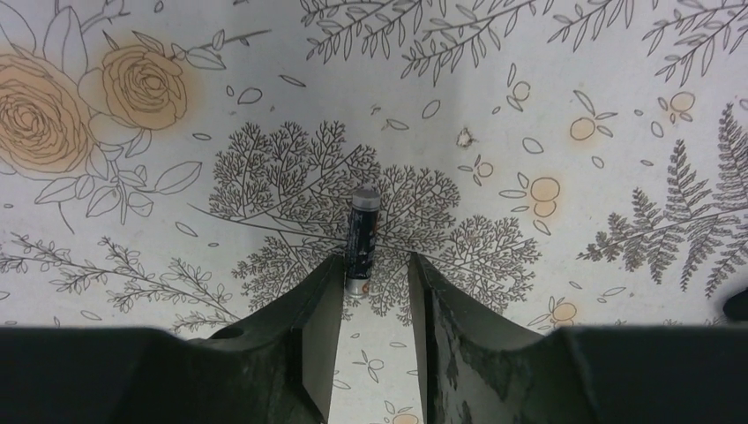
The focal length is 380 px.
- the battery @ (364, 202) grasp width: 1 cm.
